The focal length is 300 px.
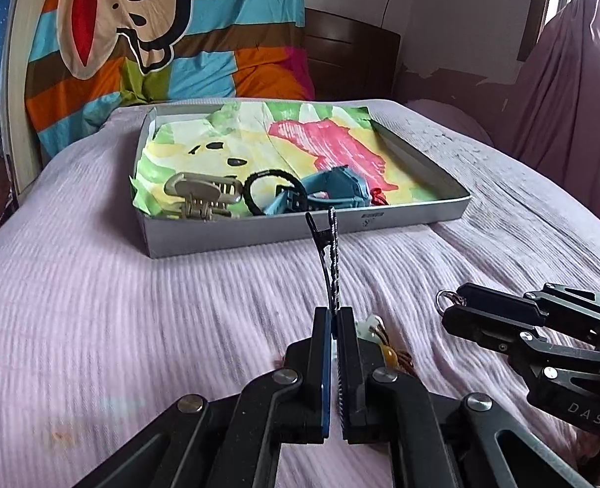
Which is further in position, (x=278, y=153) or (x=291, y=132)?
(x=291, y=132)

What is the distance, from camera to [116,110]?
90.8 cm

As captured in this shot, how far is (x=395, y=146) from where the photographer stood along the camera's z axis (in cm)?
43.5

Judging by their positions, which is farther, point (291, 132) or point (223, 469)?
point (291, 132)

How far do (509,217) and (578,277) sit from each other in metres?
0.124

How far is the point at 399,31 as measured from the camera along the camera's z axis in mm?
1456

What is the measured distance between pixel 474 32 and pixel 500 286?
1.478 m

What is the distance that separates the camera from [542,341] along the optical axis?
0.108 m

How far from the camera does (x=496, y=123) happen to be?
3.312ft

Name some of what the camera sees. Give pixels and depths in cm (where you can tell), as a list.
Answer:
- black-and-white striped hair clip [329,255]
- striped monkey blanket [138,3]
- grey tray [286,231]: 23.0 cm
- blue clip [331,191]: 27.4 cm
- black hair tie [269,187]
- ring [447,295]

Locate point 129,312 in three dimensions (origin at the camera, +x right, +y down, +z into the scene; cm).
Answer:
(-9.7, 3.8, 15.0)

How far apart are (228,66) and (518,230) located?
4.022 ft

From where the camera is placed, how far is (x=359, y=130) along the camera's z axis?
0.450 metres

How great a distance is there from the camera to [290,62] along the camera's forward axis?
1267 millimetres

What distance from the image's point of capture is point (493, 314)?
134 millimetres

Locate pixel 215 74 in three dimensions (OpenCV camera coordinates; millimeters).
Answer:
(-360, -680, 1066)

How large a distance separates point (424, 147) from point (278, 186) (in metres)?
0.318

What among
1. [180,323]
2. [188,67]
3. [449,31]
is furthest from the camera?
[449,31]
